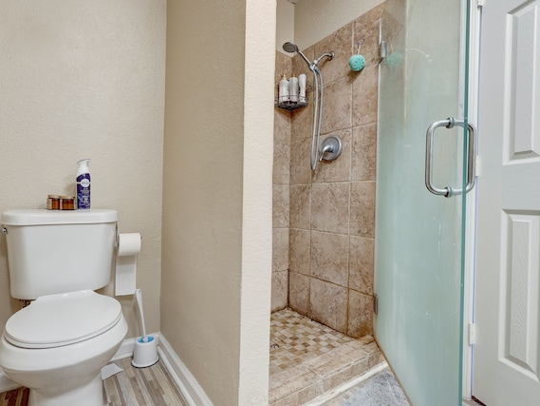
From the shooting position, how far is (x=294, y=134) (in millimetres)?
1972

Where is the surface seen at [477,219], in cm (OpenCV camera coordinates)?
(90, 7, 125)

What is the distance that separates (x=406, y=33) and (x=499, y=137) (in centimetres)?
57

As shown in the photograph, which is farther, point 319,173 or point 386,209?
point 319,173

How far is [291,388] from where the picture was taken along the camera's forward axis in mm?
1092

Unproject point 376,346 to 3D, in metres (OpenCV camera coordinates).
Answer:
(0.53, 0.71, 1.42)

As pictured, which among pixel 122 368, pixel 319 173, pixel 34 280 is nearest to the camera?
pixel 34 280

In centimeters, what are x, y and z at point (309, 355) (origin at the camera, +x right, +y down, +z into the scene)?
(19, 74, 138)

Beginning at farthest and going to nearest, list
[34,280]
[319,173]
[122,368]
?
1. [319,173]
2. [122,368]
3. [34,280]

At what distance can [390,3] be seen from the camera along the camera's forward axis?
52.7 inches

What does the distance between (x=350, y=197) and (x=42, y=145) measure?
1.52 m

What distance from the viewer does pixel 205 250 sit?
1045 mm

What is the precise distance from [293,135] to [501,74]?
112 cm

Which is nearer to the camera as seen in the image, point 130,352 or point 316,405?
point 316,405

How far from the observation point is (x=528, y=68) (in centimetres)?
110

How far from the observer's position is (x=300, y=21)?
1955mm

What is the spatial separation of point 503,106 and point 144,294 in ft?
6.09

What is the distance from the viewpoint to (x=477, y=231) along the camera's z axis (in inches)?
49.1

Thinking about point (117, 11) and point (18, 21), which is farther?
point (117, 11)

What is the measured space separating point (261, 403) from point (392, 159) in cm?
112

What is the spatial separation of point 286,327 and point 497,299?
105cm

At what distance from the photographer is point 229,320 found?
0.90 meters

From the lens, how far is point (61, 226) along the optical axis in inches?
42.8
